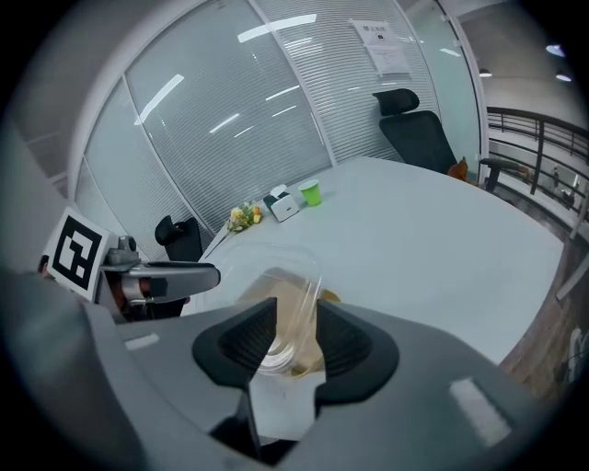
**Question:** Distance from point [401, 267] to point [221, 180]? In mm, please. Just the number.
**Answer:** 1039

**Question:** Estimate the camera's range to point [409, 127]. In mm, please. Just the number.
**Answer:** 544

**Question:** Looking at this photo, what's the depth of point [414, 238]? In mm, please. Just the number.
**Answer:** 210

**Question:** Camera-to-point [275, 186] range? In mm, please. Just the number.
**Answer:** 905

**Question:** How far does point [180, 272] lie from the point of view of this shot? In mm, please. Just the number.
**Answer:** 109

**Question:** Depth-wise, which is further back, point [327, 185] or point [401, 267]?
**Answer:** point [327, 185]

**Question:** the depth at point [221, 180]? In mm, please. Just the number.
**Answer:** 851

**Question:** If you stretched a string from point [180, 272] straight to point [327, 185], how long would it be? In mm, please. Just the number.
**Answer:** 606

